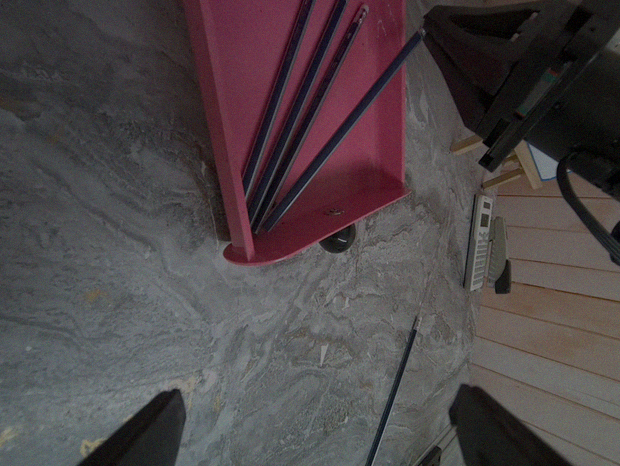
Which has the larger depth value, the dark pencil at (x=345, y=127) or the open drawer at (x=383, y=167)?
The open drawer, it's more distant.

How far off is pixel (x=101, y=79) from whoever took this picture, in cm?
Roughly 13 cm from the viewpoint.

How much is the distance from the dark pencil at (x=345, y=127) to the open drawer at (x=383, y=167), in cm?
roughly 8 cm

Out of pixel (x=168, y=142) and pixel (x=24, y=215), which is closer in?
Pixel (x=24, y=215) is nearer.

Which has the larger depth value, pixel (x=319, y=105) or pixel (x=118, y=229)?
My answer is pixel (x=319, y=105).

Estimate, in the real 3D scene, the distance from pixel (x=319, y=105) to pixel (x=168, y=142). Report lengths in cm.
I get 10 cm.

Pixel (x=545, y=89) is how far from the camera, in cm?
Somewhere near 14 cm.

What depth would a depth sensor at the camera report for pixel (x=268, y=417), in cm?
Estimated at 23 cm.

